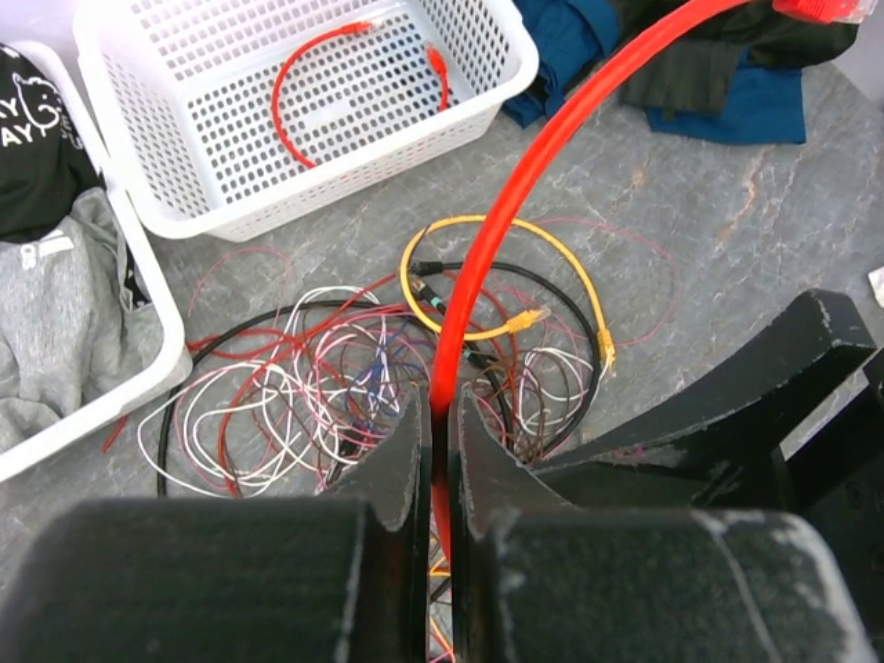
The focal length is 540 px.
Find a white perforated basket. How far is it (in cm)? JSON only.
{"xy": [180, 72], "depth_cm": 54.5}
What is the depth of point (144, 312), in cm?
46.4
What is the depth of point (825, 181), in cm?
53.8
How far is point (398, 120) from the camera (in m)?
0.545
